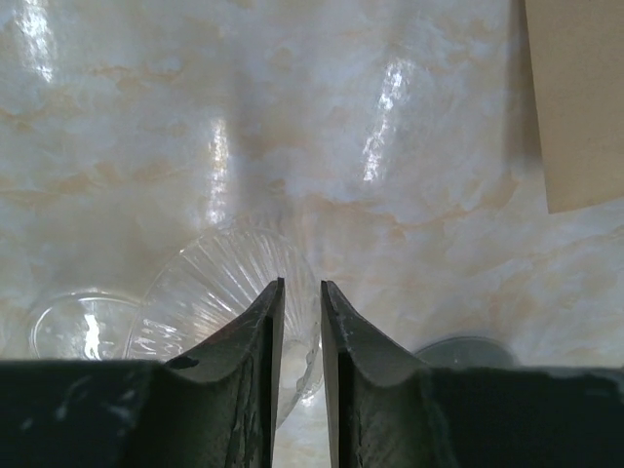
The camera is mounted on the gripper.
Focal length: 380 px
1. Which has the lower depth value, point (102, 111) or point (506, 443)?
point (506, 443)
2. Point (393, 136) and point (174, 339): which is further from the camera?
point (174, 339)
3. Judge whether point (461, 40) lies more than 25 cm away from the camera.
no
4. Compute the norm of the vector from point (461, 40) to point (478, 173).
approximately 5.9 cm
